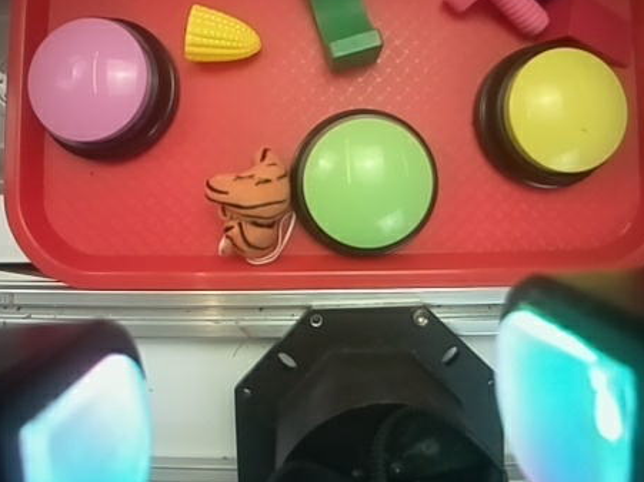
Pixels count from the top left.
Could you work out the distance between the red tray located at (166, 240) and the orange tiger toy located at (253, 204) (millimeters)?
76

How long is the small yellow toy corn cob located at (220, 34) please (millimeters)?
40

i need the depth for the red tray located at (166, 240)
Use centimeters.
28.5

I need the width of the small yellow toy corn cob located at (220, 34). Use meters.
0.027

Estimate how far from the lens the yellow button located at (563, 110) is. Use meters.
0.261

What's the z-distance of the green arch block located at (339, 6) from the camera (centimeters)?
27.8

